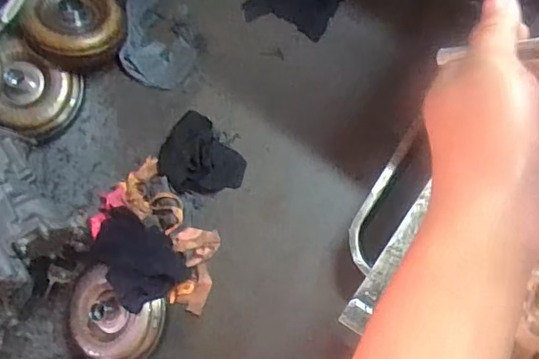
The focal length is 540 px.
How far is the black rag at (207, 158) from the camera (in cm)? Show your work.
Endpoints: (175, 123), (238, 188)
Actual size: about 21.3 cm
Size in the image = sqrt((238 - 175)^2 + (188 - 123)^2) = 91 px
Distance = focal length * actual size / size in the image = 540 * 21.3 / 91 = 126.4 cm
